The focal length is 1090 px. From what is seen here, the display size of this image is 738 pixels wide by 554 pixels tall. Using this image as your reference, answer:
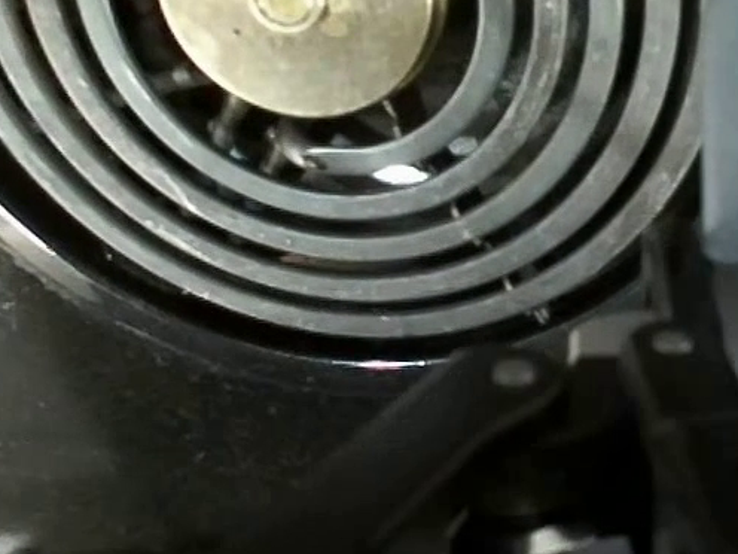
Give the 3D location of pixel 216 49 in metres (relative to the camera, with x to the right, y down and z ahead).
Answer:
(-0.033, -0.051, 0.253)

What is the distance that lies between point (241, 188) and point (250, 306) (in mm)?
36

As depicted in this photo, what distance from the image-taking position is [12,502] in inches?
15.01

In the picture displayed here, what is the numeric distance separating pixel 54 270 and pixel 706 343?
22.6 cm

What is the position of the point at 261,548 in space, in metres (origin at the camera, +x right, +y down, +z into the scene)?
(-0.009, 0.023, 0.099)

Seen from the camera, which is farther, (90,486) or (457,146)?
(90,486)

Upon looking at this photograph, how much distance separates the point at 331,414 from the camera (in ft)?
1.071

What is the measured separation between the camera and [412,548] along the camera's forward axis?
0.321 feet

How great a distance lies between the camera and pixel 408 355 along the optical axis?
0.301 metres

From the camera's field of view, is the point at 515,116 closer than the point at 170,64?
Yes

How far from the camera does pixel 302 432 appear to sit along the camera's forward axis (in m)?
0.334

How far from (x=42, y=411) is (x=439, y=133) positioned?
0.168 metres

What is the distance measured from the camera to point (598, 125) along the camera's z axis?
0.240 metres

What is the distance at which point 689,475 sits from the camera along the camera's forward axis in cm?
9.5

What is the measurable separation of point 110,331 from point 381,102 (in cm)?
11.7

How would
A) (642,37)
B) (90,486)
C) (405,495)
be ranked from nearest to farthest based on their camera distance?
(405,495)
(642,37)
(90,486)

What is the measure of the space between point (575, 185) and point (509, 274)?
0.030 metres

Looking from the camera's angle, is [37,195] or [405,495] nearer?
[405,495]

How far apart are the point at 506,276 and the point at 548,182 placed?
32 mm

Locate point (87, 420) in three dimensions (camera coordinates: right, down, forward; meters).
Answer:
(-0.081, 0.042, 0.352)

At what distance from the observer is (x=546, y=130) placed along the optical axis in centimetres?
24.7

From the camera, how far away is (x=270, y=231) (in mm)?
279

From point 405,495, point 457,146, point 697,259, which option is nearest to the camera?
point 405,495
